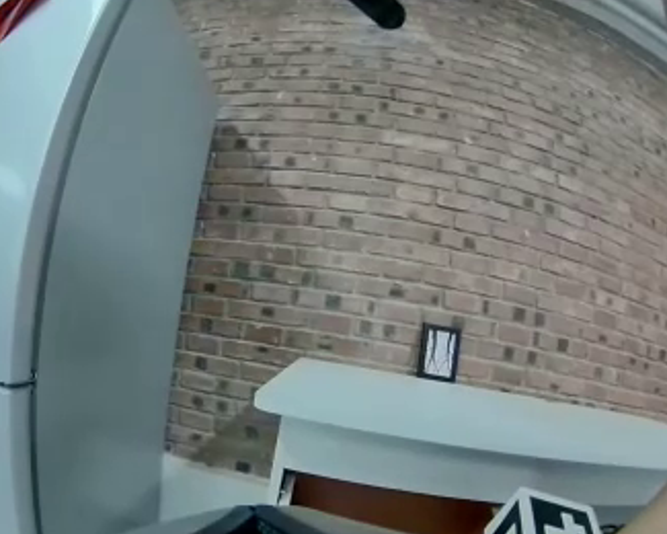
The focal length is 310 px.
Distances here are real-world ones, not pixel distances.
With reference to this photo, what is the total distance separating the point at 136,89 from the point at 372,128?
695 mm

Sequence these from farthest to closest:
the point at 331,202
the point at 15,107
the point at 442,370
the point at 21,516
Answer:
1. the point at 331,202
2. the point at 442,370
3. the point at 15,107
4. the point at 21,516

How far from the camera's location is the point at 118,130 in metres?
0.464

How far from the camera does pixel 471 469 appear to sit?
0.299 meters

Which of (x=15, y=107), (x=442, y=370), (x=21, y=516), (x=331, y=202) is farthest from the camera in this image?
(x=331, y=202)

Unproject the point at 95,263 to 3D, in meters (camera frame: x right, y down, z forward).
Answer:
(-0.391, -0.028, 0.427)

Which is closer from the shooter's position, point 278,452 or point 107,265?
point 278,452

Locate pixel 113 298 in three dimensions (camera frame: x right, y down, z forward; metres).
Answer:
(-0.403, 0.040, 0.480)

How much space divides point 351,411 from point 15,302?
1.398 feet

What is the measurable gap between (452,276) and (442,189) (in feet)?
0.850

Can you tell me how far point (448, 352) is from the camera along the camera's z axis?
0.849 m

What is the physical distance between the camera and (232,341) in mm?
841

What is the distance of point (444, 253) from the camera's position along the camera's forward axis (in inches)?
36.63

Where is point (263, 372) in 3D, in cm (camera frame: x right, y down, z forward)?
(-19.2, 29.8, 82.7)

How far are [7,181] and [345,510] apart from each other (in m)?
0.664

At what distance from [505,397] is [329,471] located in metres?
0.648

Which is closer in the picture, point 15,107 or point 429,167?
point 15,107

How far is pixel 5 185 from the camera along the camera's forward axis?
28.5 centimetres

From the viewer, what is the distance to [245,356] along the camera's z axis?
834 mm

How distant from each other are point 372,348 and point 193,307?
1.774 ft

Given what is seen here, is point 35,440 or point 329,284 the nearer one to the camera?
point 35,440

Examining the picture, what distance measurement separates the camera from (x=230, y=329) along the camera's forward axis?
33.45 inches

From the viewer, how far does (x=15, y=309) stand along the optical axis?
0.251 m
